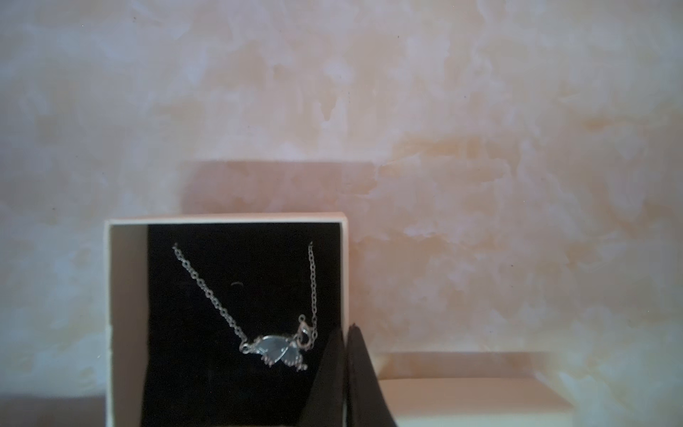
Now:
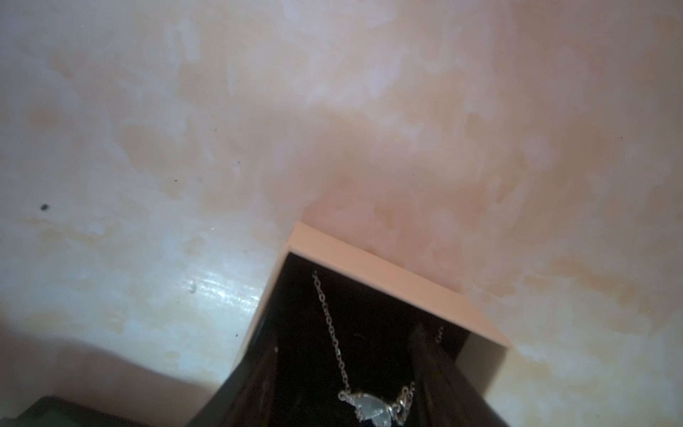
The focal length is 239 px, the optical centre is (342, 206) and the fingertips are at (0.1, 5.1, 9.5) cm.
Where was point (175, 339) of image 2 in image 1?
[86, 355]
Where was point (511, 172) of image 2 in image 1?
[326, 94]
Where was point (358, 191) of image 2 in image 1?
[208, 157]
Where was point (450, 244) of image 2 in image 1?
[303, 167]
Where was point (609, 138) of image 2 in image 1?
[389, 40]
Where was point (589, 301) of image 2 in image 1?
[444, 166]
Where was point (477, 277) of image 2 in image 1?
[338, 185]
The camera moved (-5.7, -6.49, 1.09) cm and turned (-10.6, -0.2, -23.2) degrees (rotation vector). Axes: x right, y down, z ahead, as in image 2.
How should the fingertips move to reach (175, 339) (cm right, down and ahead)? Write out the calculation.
Same point in image 1: (86, 355)
Lens distortion: small
Without the rotation = (86, 355) rotated by (10.6, 0.2, 23.2) degrees = (74, 198)
Disparity in y = 198 - 339 = -141 px
Pixels from centre = 198 - 206 = -8 px
Depth = (focal length * move down - pixels from centre * move ahead) / disparity = (239 * (-6.49) - (-8) * 1.09) / (-141) = (-1551.11 - (-8.72)) / (-141) = -1542.39 / (-141) = 10.9 cm
Right of the camera: about -7.6 cm
Down from the camera: about 5.7 cm
Offset = (right, down, depth) - fingertips = (-7.6, 5.7, 10.9) - (0.1, 5.1, 9.5) = (-7.7, 0.6, 1.4) cm
Between the fingers? no
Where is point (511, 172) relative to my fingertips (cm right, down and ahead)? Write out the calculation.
Same point in image 1: (326, 94)
Lens distortion: small
Without the rotation = (326, 94) rotated by (10.6, 0.2, 23.2) degrees = (385, 39)
Disparity in y = 39 - 172 = -133 px
Pixels from centre = 39 - 206 = -167 px
Depth = (focal length * move down - pixels from centre * move ahead) / disparity = (239 * (-6.49) - (-167) * 1.09) / (-133) = (-1551.11 - (-182.03)) / (-133) = -1369.08 / (-133) = 10.3 cm
Right of the camera = (x - centre x) * depth / focal length = (511 - 342) * 10.3 / 239 = 7.3 cm
Down from the camera = (y - centre y) * depth / focal length = (172 - 206) * 10.3 / 239 = -1.5 cm
Offset = (right, down, depth) - fingertips = (7.3, -1.5, 10.3) - (0.1, 5.1, 9.5) = (7.2, -6.6, 0.8) cm
Between the fingers? no
